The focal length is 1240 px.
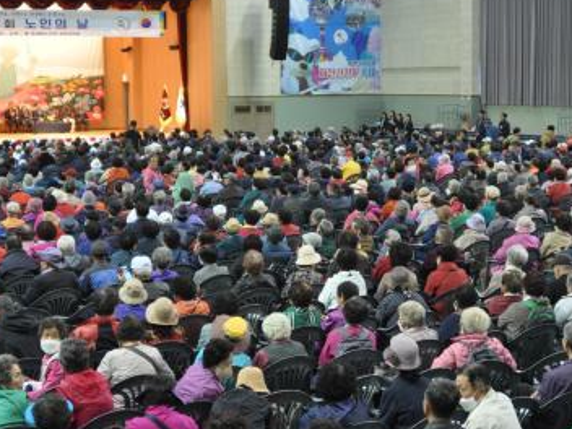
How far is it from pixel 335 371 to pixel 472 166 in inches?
486

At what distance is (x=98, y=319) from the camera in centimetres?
899

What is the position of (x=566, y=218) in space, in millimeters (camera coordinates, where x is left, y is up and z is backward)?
(-2895, -42, -12781)

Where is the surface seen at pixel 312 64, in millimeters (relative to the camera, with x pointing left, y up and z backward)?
(-790, 4426, -36607)

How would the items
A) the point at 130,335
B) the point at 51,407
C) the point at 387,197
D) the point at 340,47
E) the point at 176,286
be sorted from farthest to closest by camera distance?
the point at 340,47 > the point at 387,197 > the point at 176,286 > the point at 130,335 > the point at 51,407

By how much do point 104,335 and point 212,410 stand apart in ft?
8.10

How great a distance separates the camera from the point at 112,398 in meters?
7.33

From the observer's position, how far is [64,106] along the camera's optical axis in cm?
4168

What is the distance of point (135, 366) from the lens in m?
7.70

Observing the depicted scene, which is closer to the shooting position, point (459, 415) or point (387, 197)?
point (459, 415)

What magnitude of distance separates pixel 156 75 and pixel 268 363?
108 feet

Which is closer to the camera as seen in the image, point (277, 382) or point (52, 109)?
point (277, 382)

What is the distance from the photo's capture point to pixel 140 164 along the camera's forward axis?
843 inches

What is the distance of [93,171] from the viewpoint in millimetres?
20183

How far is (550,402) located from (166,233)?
564cm

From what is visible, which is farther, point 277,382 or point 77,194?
point 77,194

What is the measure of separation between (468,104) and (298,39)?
5.36 meters

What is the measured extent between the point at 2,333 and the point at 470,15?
90.4ft

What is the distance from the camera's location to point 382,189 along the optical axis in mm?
16613

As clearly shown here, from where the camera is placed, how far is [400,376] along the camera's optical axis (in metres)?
7.15

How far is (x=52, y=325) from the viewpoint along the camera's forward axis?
8.24m

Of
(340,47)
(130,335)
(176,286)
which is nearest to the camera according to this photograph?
(130,335)

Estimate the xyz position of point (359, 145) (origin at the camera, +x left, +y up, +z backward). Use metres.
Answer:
(-1.44, 1.34, -24.12)
